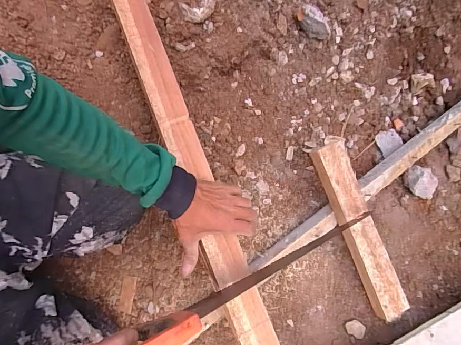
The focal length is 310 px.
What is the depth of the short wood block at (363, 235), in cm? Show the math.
Edge pixels: (324, 144), (395, 319)
True size ≈ 37.7 cm
Size in the image = √((395 − 324)² + (319 − 144)²) = 189 px
Distance = focal length × true size ÷ size in the image = 310 × 37.7 ÷ 189 = 61.8 cm
